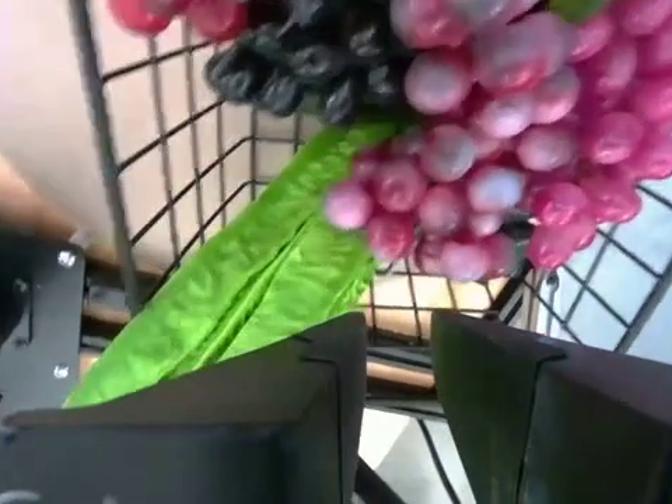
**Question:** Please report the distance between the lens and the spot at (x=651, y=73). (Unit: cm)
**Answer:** 14.9 cm

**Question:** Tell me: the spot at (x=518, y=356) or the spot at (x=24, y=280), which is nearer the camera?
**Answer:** the spot at (x=518, y=356)

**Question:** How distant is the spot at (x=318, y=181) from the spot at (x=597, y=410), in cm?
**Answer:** 15.4 cm

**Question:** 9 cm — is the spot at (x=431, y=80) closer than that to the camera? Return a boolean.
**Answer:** false

